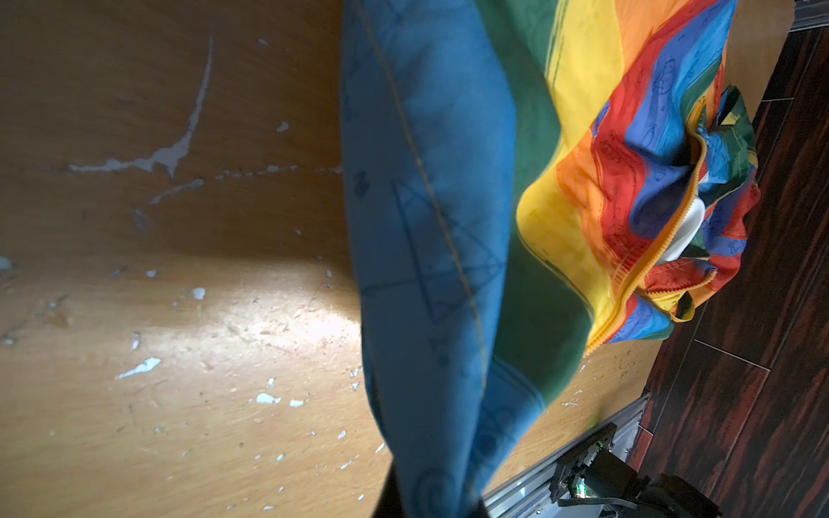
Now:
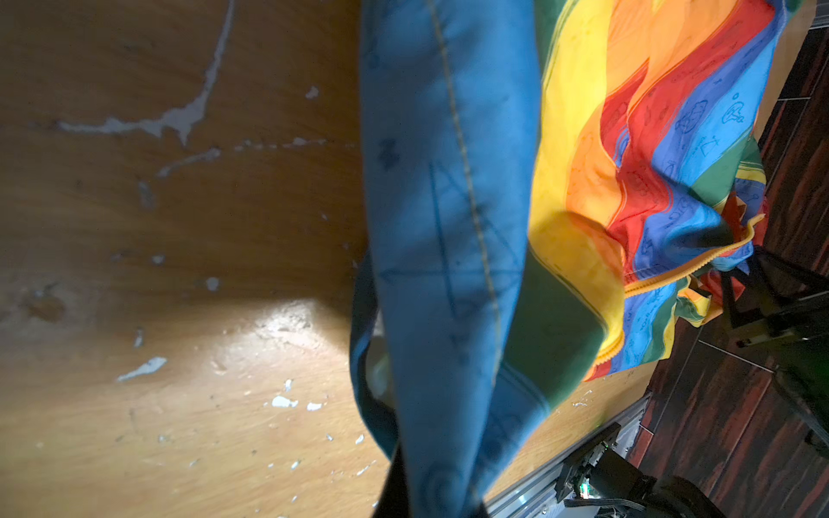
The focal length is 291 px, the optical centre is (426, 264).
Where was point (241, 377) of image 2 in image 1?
[227, 375]
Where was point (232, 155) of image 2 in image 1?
[213, 183]
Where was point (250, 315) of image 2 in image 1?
[233, 320]
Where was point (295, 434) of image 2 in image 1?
[279, 428]
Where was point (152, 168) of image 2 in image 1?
[145, 198]
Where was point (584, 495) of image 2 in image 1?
[581, 495]
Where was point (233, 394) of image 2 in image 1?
[220, 391]
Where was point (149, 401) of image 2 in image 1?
[145, 396]
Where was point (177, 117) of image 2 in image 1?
[166, 155]
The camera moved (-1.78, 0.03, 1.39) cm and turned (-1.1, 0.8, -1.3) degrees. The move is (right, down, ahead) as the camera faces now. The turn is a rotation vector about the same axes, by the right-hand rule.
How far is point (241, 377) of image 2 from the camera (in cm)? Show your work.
In image 1: (227, 375)
Lens distortion: small
Without the rotation = (227, 375) rotated by (1.1, -0.8, 1.3) degrees = (220, 365)
Shift in x = 220 - 241 = -21 px
Pixels from centre = 220 - 426 = -206 px
Depth = (focal length × move right - pixels from centre × move ahead) / shift = (291 × (-1.78) - (-206) × 1.39) / (-21) = (-517.98 - (-286.34)) / (-21) = -231.64 / (-21) = 11.0 cm
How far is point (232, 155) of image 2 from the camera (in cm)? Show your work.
In image 1: (213, 183)
Lens distortion: small
Without the rotation = (213, 183) rotated by (1.1, -0.8, 1.3) degrees = (207, 171)
Shift in x = 207 - 232 = -25 px
Pixels from centre = 207 - 426 = -219 px
Depth = (focal length × move right - pixels from centre × move ahead) / shift = (291 × (-1.78) - (-219) × 1.39) / (-25) = (-517.98 - (-304.41)) / (-25) = -213.57 / (-25) = 8.5 cm
